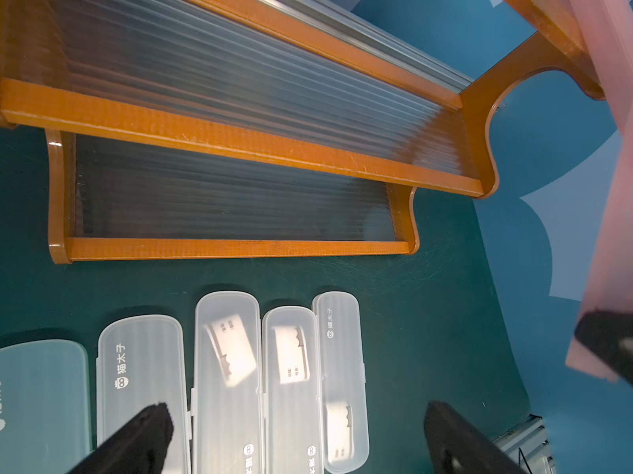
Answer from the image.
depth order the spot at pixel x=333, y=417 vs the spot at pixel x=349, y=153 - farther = spot at pixel x=333, y=417
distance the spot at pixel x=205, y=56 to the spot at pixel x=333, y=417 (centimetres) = 38.5
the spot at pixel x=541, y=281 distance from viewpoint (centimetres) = 58.4
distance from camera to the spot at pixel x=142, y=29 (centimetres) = 18.8
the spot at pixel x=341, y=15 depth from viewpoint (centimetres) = 42.5
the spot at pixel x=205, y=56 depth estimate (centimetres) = 20.8
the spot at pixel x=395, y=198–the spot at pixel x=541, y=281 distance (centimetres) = 37.7
